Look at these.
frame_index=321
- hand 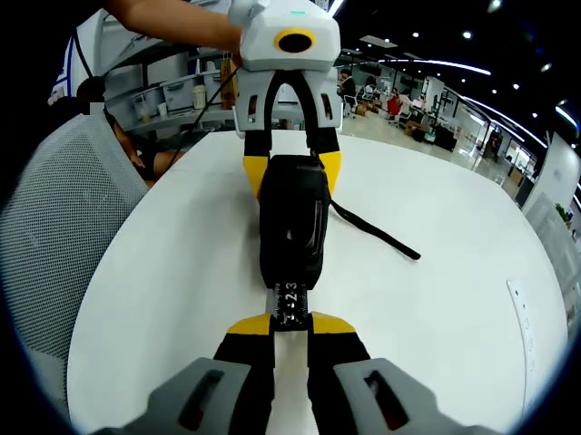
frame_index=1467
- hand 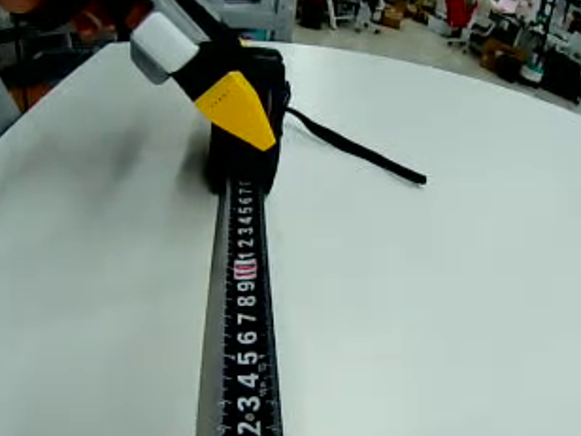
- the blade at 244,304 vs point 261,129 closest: the blade at 244,304
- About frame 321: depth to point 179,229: 0.19 meters
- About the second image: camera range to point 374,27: 4.49 meters
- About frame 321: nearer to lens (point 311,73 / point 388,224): point 311,73
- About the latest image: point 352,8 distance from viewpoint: 4.13 meters
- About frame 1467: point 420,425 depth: 0.15 meters
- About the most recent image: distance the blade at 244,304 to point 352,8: 4.74 meters
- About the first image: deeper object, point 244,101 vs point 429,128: point 429,128
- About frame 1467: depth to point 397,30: 4.57 meters
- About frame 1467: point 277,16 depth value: 0.98 meters
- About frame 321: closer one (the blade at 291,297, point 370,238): the blade at 291,297
